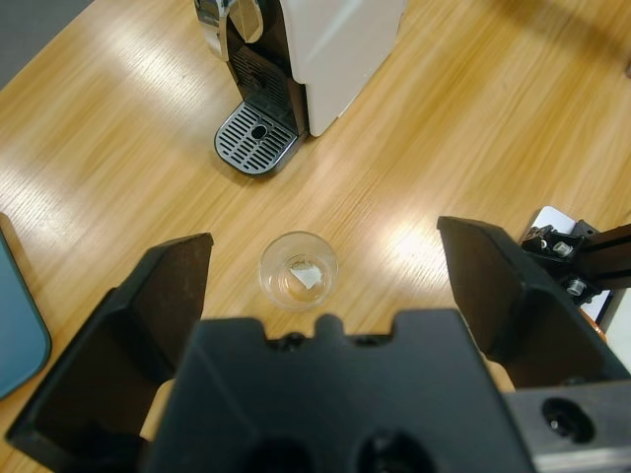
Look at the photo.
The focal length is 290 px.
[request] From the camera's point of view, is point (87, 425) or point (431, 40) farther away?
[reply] point (431, 40)
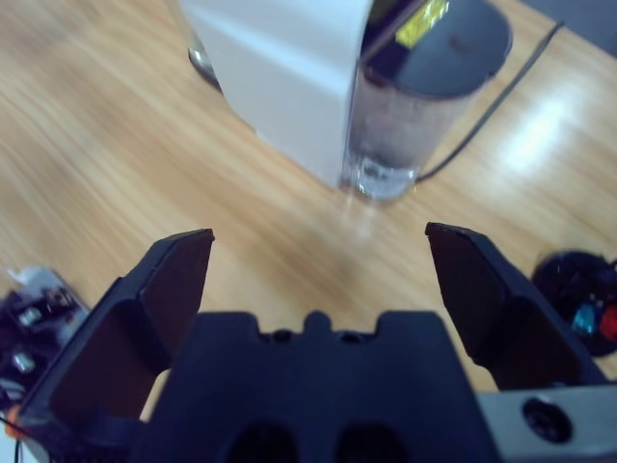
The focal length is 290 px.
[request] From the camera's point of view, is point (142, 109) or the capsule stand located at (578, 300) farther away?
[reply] point (142, 109)
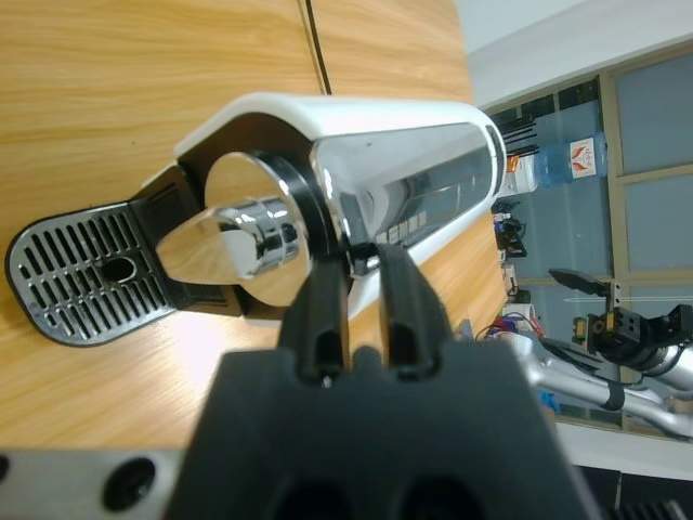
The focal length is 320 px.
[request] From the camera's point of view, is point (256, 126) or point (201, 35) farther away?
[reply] point (201, 35)
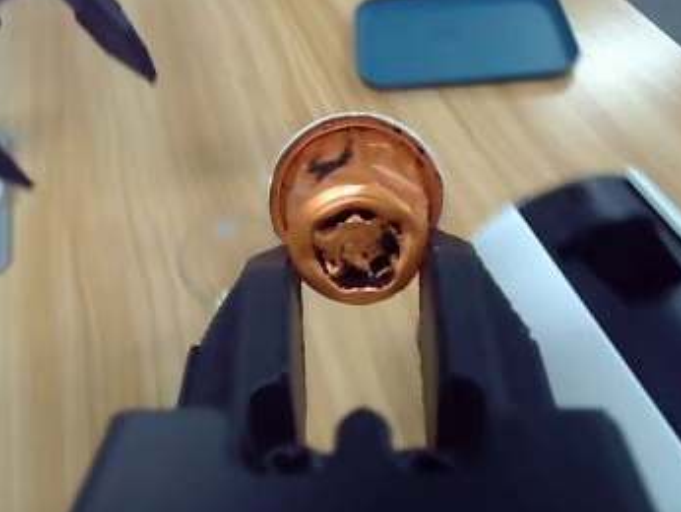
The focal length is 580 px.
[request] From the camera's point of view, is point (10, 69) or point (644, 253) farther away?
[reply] point (10, 69)
